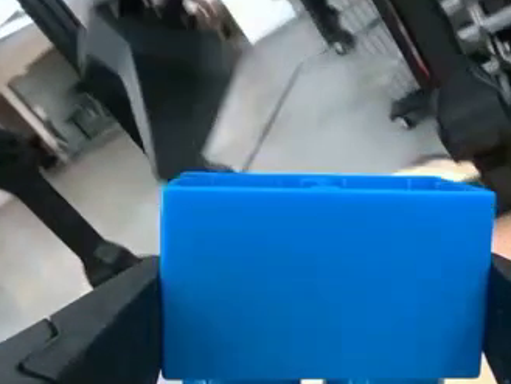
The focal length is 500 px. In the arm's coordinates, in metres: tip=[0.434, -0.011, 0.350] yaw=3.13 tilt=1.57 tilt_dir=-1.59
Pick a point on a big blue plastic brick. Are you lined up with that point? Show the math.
Big blue plastic brick: pixel (325, 286)
Spot straight below the gripper: (317, 272)
Error right in the image ≈ 0.002 m
Error up in the image ≈ -0.015 m
Image right, in the arm's axes = (cos(yaw), sin(yaw)) = (cos(3.13), sin(3.13)) = (-1.000, 0.012)
Image up, in the arm's axes = (-sin(yaw), cos(yaw)) = (-0.012, -1.000)
Move = error right * image right + error up * image up = 0.002 * (-1.000, 0.012) + (-0.015) * (-0.012, -1.000) = (-0.002, 0.015) m
Goal = tip + move = (0.434, -0.011) + (-0.002, 0.015) = (0.432, 0.004) m
Distance to move = sqrt((-0.002)^2 + 0.015^2) = 0.015 m
Lined up (within 0.02 m)? 0.015 < 0.02, so yes
